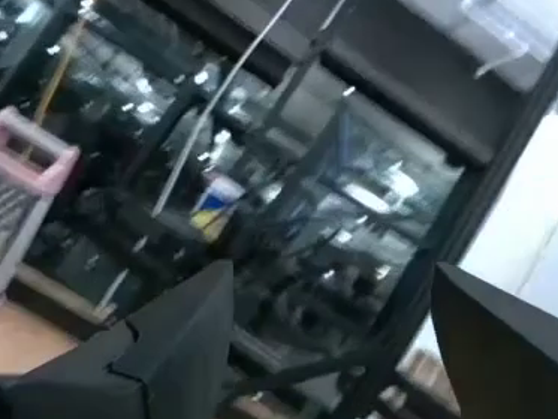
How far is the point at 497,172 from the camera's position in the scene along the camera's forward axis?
73.8cm

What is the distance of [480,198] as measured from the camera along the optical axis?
29.35 inches

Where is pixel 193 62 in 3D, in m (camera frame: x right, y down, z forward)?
(-0.540, -0.936, 3.055)

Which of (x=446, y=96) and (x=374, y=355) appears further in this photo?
(x=446, y=96)

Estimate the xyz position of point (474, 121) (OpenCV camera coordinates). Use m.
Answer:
(1.283, -0.574, 3.132)

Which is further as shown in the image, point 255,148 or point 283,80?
point 283,80

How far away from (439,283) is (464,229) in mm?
703

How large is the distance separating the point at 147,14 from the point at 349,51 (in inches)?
51.19

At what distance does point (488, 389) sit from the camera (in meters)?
0.08

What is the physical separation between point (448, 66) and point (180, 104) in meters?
2.37

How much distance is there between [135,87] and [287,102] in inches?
37.86

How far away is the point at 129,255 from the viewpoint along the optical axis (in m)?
0.82

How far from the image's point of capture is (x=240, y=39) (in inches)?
119.69

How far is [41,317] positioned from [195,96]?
2.454 ft

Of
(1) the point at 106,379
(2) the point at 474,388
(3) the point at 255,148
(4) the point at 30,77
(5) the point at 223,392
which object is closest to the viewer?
(1) the point at 106,379

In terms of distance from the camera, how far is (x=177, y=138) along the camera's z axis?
1.30 meters

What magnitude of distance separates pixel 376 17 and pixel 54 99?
2.10 m

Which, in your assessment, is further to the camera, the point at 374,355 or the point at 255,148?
the point at 255,148

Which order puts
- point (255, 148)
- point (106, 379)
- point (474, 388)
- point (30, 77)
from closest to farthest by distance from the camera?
point (106, 379), point (474, 388), point (255, 148), point (30, 77)

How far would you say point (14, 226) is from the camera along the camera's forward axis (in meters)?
0.62

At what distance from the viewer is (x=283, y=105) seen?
305.6 cm

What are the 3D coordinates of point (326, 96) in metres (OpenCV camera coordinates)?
(0.306, -0.723, 3.080)

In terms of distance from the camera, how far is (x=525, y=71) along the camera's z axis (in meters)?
3.03
